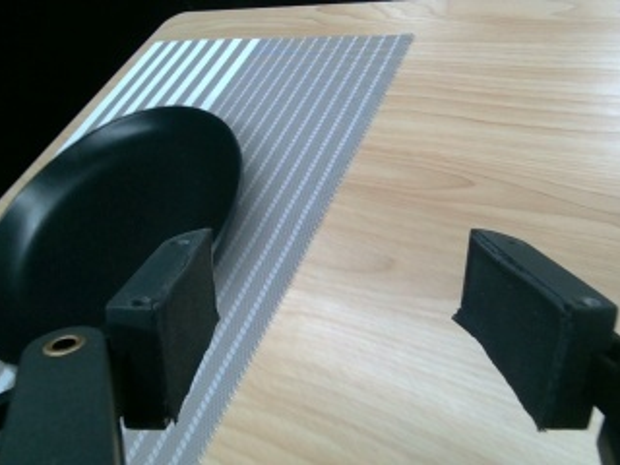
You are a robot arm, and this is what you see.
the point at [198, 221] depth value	0.286 m
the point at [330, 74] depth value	0.337 m
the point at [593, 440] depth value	0.160 m
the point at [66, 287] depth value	0.292 m
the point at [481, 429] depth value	0.173 m
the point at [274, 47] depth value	0.383 m
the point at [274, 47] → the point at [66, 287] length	0.266 m
